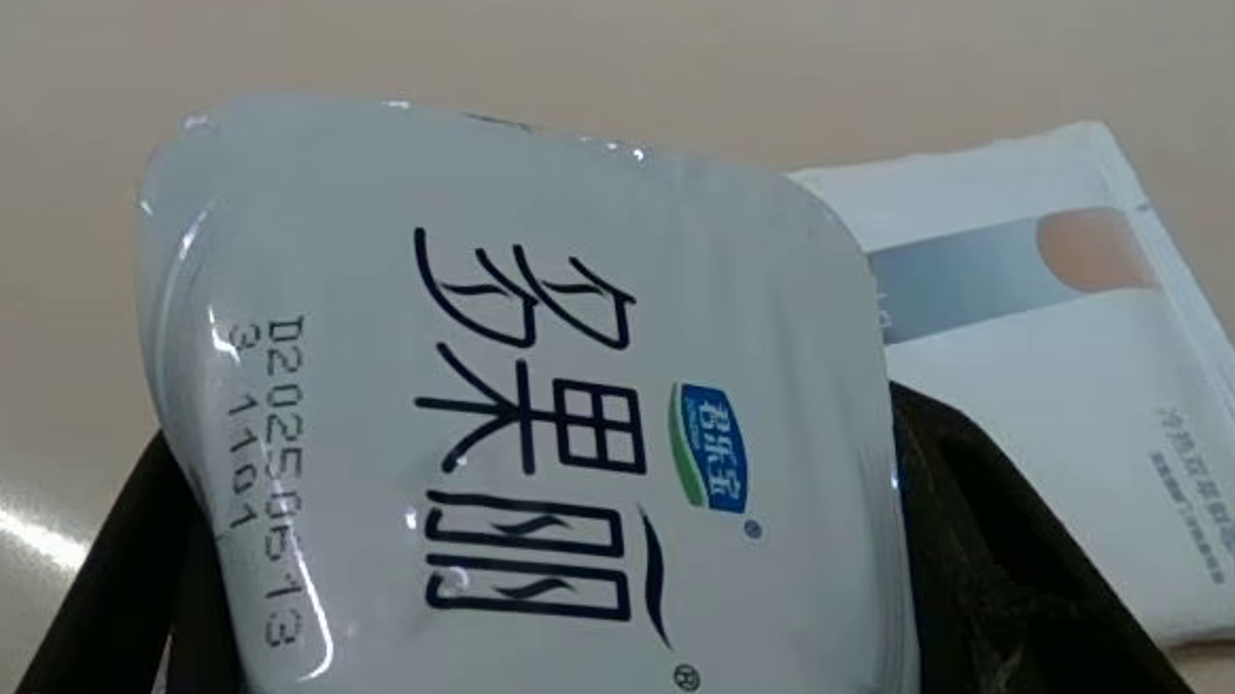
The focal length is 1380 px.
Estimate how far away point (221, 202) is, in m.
0.107
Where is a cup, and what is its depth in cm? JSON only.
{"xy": [533, 518], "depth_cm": 9.8}
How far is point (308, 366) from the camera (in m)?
0.101
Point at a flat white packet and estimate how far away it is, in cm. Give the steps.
Position in the image: (1110, 393)
Edge pixels: (943, 153), (1224, 639)
Size in the image = sqrt((1224 - 943)**2 + (639 - 153)**2) = 561 px
Actual size ~ 9.5 cm
Distance = focal length * actual size / size in the image = 1380 * 9.5 / 561 = 23.4 cm
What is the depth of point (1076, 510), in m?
0.212
